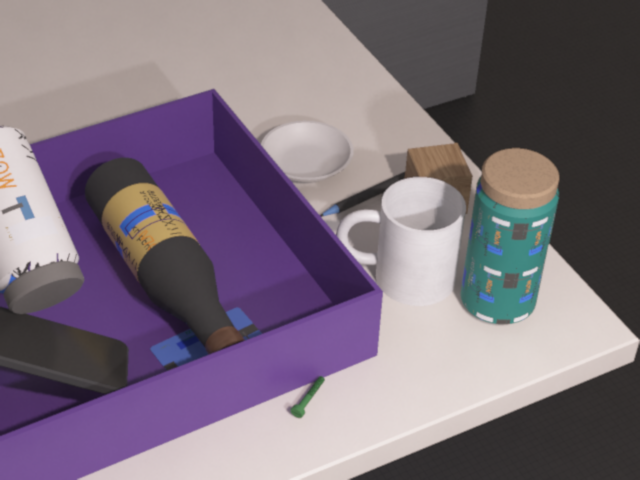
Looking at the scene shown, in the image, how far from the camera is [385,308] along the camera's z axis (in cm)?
109.2

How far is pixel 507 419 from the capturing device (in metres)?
2.03

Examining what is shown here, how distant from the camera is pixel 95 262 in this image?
1.12 metres

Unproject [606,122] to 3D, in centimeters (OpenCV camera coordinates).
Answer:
(58.2, -23.9, 259.9)

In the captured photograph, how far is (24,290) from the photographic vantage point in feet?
3.15

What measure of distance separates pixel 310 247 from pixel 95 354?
21.3cm

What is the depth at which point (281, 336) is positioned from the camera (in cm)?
97.1

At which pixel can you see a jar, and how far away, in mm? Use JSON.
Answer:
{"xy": [31, 233], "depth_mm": 968}

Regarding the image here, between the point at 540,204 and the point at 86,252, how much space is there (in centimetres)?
40.3

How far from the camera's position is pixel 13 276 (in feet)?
3.16

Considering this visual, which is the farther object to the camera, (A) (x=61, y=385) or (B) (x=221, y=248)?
(B) (x=221, y=248)

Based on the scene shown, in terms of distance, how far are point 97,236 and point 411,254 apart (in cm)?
28.8

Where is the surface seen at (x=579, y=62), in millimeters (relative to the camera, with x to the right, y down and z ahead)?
(558, -382, 2751)

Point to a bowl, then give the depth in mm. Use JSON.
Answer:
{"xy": [309, 150], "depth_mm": 1238}

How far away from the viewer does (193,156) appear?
1.22 meters

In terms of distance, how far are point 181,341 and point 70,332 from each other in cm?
9.7

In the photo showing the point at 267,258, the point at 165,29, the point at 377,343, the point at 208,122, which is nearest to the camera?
the point at 377,343

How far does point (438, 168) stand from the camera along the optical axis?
45.49 inches

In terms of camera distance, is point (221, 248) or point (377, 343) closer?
point (377, 343)
